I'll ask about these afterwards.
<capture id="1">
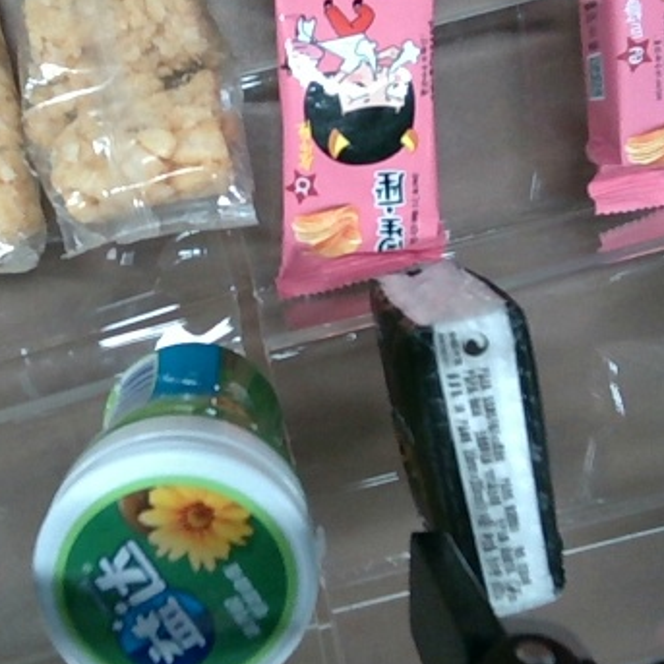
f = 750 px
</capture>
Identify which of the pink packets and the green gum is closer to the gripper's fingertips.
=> the green gum
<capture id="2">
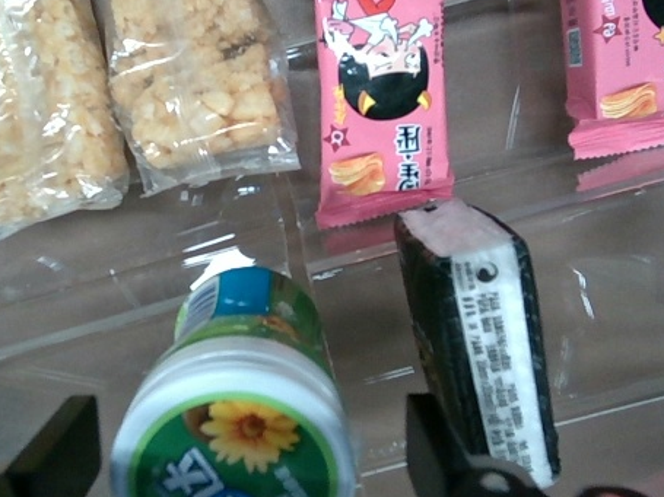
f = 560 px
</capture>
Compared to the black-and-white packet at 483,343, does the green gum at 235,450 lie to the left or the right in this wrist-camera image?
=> left
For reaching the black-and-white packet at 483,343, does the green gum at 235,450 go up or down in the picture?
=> up
